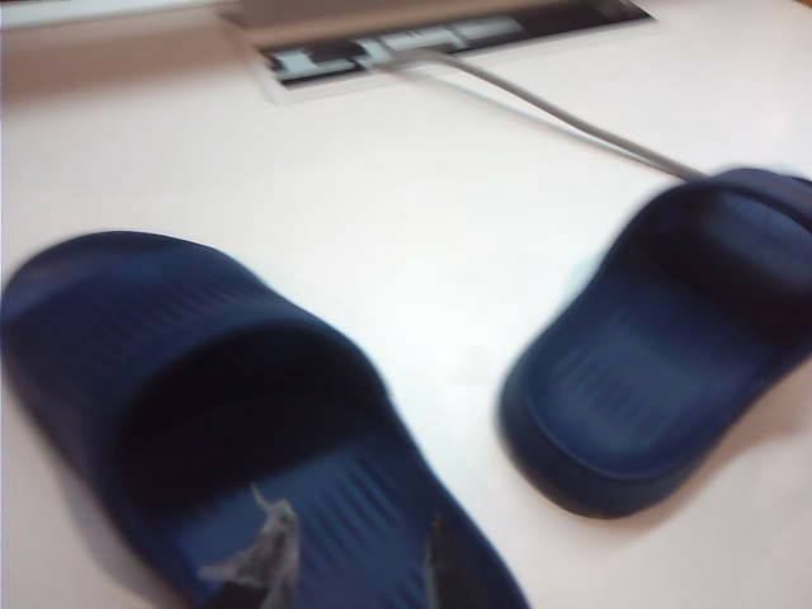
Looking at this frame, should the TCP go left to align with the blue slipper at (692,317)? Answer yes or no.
No
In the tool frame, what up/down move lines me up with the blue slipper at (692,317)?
6.6 cm down
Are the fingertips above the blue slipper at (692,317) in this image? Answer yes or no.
No
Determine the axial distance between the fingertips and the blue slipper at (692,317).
18.6 cm
